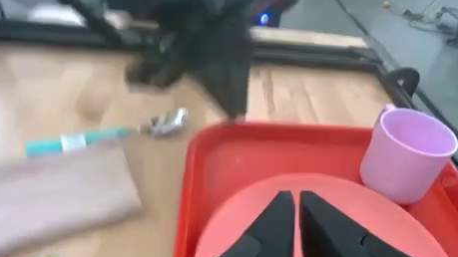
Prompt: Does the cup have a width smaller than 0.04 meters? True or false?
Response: false

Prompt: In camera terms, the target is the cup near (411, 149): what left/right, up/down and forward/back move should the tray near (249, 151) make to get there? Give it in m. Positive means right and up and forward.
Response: [+0.181, +0.000, -0.081]

